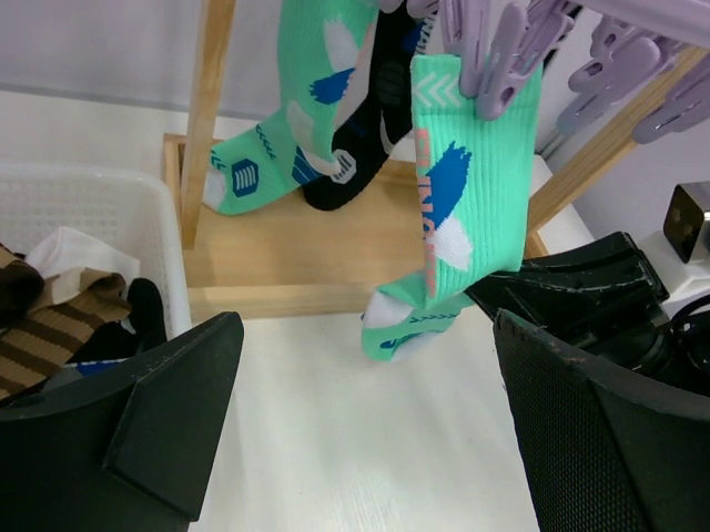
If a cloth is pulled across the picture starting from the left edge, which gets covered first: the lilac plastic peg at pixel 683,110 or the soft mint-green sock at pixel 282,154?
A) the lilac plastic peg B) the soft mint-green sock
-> B
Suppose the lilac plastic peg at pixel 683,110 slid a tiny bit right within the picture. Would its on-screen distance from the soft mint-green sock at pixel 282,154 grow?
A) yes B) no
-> A
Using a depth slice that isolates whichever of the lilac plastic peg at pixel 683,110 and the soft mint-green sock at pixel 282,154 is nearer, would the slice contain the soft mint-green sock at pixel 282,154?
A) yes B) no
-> B
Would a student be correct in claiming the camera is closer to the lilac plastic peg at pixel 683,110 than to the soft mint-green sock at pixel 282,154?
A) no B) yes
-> B
